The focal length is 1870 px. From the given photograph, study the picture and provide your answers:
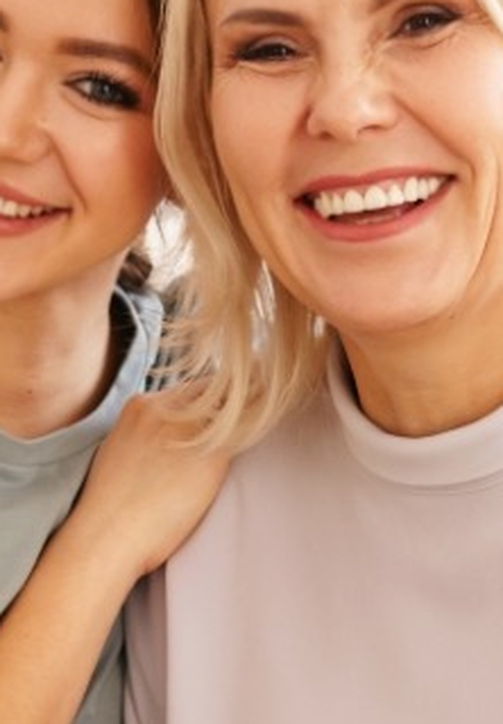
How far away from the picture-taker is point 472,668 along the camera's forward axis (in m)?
1.31

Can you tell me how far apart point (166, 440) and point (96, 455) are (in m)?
0.08

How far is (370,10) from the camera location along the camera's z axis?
1274 millimetres

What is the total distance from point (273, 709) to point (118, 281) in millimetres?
545

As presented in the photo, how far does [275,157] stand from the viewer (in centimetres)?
133

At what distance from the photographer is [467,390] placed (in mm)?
1374

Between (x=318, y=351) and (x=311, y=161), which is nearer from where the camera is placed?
(x=311, y=161)

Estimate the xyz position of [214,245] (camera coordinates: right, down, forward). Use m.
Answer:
(-0.03, -0.09, 1.51)

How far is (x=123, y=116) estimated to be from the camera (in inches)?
58.2

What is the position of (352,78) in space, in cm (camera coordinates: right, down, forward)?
(7, -19, 127)

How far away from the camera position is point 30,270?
4.80 ft

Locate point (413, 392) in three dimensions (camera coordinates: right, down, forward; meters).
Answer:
(0.12, 0.02, 1.39)

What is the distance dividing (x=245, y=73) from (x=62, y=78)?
0.62 ft

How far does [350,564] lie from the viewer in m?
1.40

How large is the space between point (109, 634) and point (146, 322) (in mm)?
354

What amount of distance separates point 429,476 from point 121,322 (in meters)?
0.46

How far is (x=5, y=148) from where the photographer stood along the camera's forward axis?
4.68 feet

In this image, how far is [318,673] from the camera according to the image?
1385mm

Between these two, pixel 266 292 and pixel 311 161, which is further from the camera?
pixel 266 292

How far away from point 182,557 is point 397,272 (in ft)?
1.09
